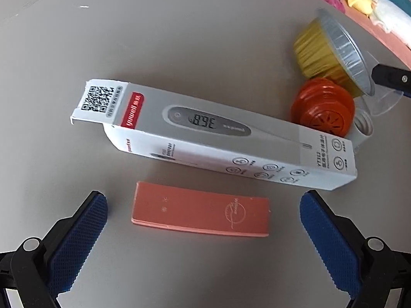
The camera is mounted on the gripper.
From the image, the width of the white thermometer box at x=216, y=137 is estimated at 3.5 cm.
